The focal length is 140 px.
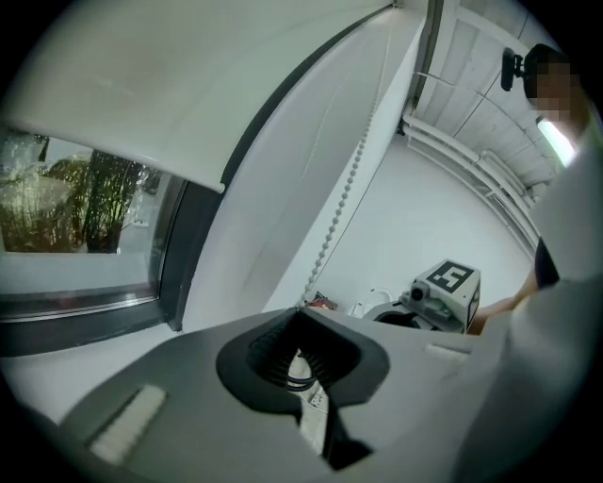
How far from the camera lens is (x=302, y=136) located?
249 millimetres

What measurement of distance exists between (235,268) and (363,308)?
4.719 ft

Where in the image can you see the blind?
(189, 86)

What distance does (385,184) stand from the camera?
1526 mm

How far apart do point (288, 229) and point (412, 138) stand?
2.15m

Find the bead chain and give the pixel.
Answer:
(339, 210)

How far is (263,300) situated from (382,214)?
1.73 metres

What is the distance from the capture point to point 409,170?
1.42 meters

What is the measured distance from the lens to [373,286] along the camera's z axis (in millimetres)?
1556

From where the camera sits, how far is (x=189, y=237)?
1.014ft

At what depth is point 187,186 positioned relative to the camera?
0.32 m

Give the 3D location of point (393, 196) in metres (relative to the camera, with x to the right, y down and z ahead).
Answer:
(1.165, -0.511, 1.501)

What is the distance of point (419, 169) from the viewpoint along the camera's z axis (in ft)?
4.49

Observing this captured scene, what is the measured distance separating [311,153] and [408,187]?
6.088ft

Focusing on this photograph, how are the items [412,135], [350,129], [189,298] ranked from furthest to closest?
[412,135]
[189,298]
[350,129]

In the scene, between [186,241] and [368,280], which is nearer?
[186,241]

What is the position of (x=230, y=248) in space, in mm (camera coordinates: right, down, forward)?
(-151, 22, 303)

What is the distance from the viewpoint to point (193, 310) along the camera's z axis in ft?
1.18
